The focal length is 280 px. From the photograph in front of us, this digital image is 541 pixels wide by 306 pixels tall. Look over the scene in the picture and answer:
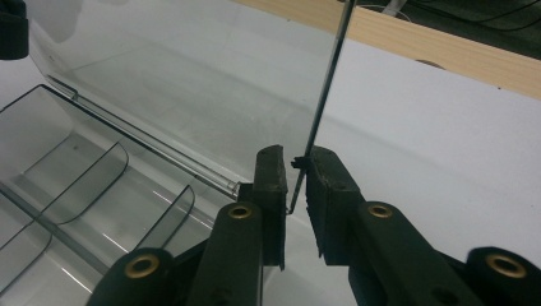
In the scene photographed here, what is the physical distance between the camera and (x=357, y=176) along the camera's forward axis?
0.622ft

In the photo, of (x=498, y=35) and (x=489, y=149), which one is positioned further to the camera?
(x=498, y=35)

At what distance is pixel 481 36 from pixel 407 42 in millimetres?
1281

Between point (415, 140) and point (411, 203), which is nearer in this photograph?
point (411, 203)

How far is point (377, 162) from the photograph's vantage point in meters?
0.195

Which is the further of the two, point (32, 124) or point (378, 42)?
point (378, 42)

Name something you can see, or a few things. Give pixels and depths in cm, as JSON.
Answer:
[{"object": "box", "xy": [77, 191], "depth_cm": 16.4}]

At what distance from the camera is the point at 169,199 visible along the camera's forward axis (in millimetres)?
181

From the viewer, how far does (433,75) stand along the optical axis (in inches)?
9.44

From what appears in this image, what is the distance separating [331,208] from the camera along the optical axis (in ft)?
0.249

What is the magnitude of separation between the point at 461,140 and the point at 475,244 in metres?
0.077

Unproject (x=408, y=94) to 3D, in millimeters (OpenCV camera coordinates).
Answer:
(115, -48, 229)

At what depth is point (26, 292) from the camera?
15.2cm

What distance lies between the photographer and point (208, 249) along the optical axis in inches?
2.27

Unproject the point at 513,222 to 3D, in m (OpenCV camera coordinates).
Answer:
(0.151, 0.044, 0.171)

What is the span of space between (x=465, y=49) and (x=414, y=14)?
4.148ft

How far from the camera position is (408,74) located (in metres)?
0.241

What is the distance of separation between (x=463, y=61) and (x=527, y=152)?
0.128 meters
